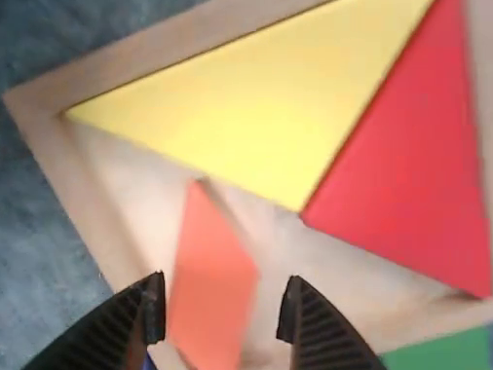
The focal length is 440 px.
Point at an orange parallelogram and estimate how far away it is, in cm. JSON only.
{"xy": [213, 287], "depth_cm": 14.4}
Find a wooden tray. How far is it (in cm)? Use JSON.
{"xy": [68, 179], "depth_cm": 12.9}
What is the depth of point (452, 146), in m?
0.121
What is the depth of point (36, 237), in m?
0.146
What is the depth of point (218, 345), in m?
0.152
